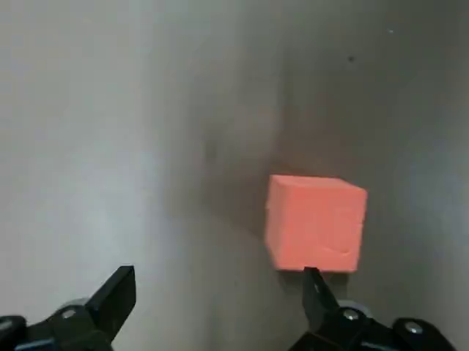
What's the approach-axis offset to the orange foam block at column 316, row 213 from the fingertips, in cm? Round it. About 5 cm.
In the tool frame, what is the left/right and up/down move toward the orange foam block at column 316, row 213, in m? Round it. It's 0.06 m to the right and 0.02 m up in the gripper's frame.
